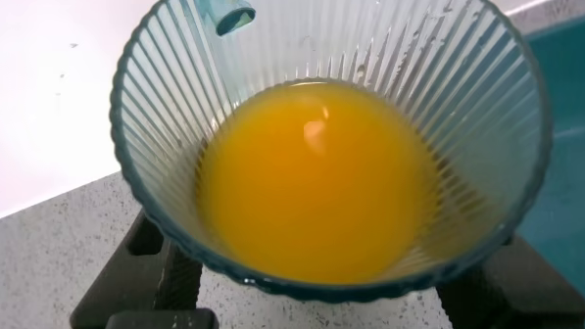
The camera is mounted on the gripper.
The spot at [11, 151] lies at roughly 31.8 cm from the camera.
The spot at [101, 166] lies at roughly 36.6 cm from the camera.
The spot at [126, 218] lies at roughly 33.9 cm from the camera.
The spot at [47, 98] lies at roughly 27.3 cm from the camera.
The spot at [542, 304] lies at roughly 7.1 cm from the camera.
The spot at [566, 26] lies at roughly 18.2 cm from the camera.
The direct distance between the spot at [47, 98] and the spot at [525, 222] works out to 39.4 cm.
The spot at [525, 222] sits 22.0 cm from the camera.
